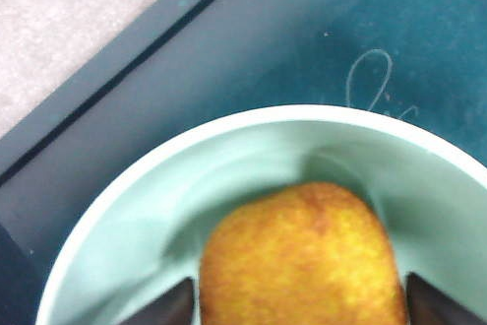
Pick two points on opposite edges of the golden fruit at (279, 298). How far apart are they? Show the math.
True size ~ 5.1 cm
Edge pixels: (200, 298), (403, 298)
Size in the image = 403 - 200 = 203 px
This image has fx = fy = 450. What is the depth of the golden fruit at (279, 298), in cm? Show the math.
Depth = focal length * true size / size in the image = 450 * 5.1 / 203 = 11.3 cm
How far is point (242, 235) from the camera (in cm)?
11.1
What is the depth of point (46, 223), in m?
0.161
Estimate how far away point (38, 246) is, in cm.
16.1
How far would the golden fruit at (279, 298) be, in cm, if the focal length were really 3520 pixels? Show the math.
Depth = focal length * true size / size in the image = 3520 * 5.1 / 203 = 88.4 cm
